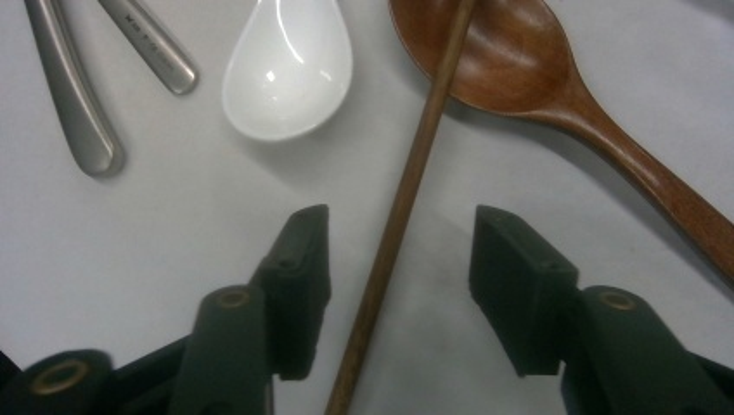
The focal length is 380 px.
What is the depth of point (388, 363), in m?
0.125
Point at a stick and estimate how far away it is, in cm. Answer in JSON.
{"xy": [345, 384], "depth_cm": 12.2}
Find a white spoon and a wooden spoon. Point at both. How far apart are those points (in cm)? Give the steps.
White spoon: pixel (289, 68), depth ≈ 12.1 cm
Wooden spoon: pixel (518, 82), depth ≈ 11.5 cm
Gap in the image plane ≈ 7.1 cm
Depth gap = 12.1 − 11.5 = 0.6 cm
Distance = √(gap in the image plane² + depth gap²) = √(7.1² + 0.6²) = 7.1 cm
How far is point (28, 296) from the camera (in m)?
0.143
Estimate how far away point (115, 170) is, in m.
0.140
